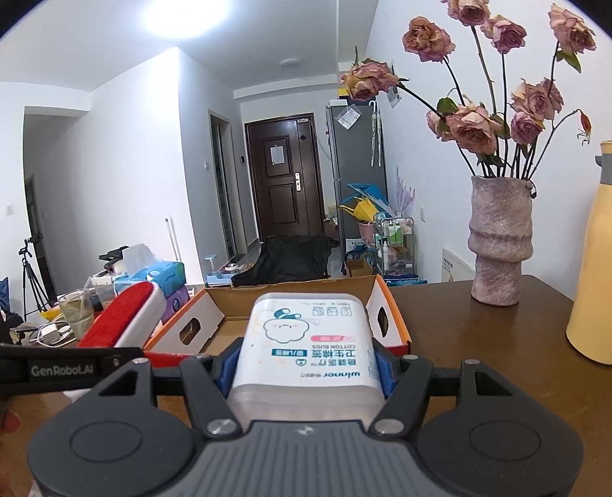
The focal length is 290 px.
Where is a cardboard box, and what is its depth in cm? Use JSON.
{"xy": [358, 268], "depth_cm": 232.2}
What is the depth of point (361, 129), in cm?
267.5
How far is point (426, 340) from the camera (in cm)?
40.2
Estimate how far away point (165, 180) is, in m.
2.524
